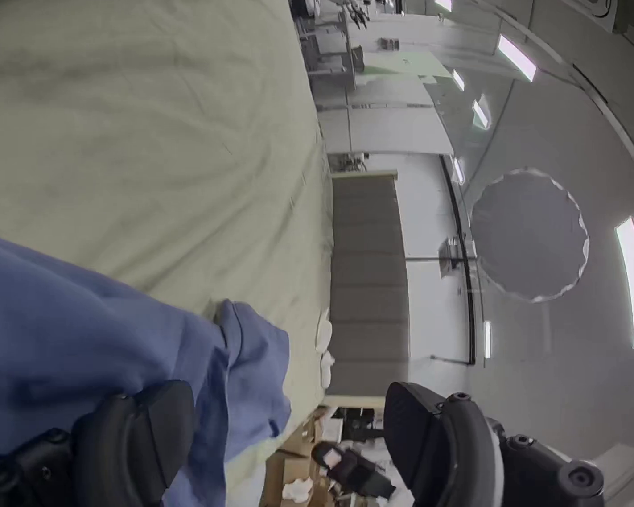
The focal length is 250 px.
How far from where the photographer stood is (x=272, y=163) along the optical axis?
0.384 metres

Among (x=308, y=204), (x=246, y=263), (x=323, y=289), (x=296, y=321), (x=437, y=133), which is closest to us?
(x=246, y=263)

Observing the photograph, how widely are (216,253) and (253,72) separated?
0.274 metres

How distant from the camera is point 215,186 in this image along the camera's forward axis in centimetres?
21.4

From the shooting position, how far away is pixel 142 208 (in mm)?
127

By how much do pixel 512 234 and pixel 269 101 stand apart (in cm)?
156.3

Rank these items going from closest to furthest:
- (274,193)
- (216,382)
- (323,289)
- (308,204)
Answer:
1. (216,382)
2. (274,193)
3. (308,204)
4. (323,289)

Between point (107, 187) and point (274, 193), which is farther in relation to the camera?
point (274, 193)

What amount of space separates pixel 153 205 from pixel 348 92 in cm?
406.9

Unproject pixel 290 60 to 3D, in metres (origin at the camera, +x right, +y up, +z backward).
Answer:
(-0.056, 0.502, -0.536)

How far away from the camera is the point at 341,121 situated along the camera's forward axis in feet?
10.122

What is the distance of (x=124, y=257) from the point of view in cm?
11.1

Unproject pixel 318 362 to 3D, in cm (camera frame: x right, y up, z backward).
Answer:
(0.8, -35.7, -78.2)

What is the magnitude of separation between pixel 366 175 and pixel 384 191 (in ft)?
0.479

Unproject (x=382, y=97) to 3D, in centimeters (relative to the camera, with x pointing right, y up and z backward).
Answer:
(99.4, 227.5, -320.2)

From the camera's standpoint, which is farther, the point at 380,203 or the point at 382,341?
the point at 380,203

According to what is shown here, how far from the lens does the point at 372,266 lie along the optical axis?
1.132 m

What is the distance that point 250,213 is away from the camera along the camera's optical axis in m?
0.294

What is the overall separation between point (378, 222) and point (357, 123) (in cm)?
238.1

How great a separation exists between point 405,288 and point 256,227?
0.913 meters

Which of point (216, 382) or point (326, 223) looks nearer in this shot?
point (216, 382)

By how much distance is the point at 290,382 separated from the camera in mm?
447

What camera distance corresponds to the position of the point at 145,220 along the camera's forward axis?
5.05 inches
